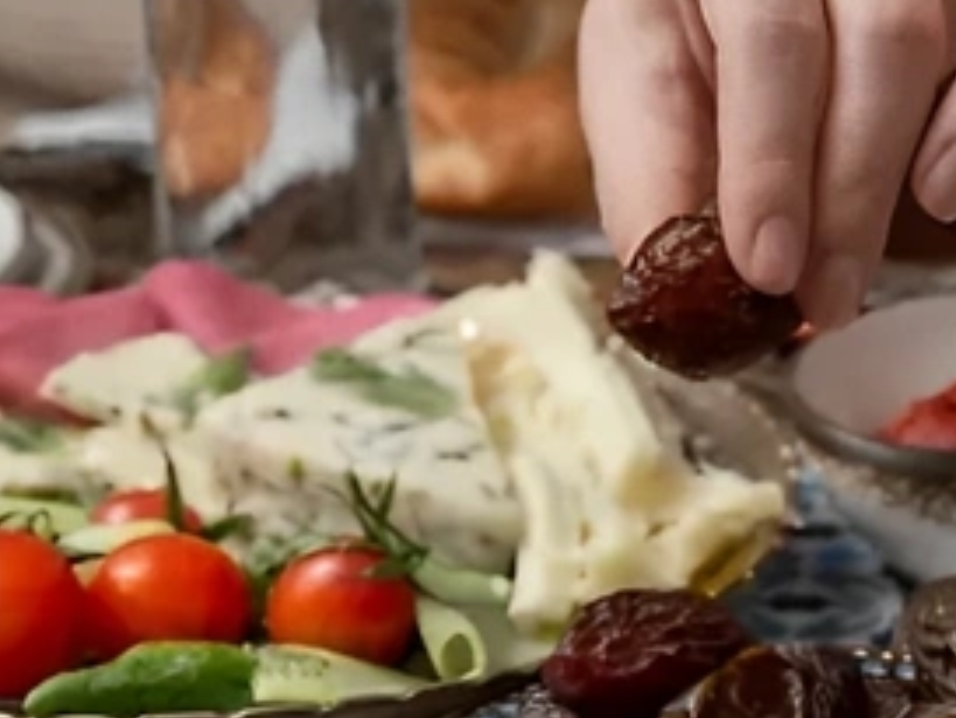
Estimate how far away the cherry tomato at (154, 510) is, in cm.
99.7
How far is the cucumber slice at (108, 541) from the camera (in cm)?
98.5
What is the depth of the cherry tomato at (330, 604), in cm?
95.1
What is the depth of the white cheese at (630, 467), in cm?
98.9
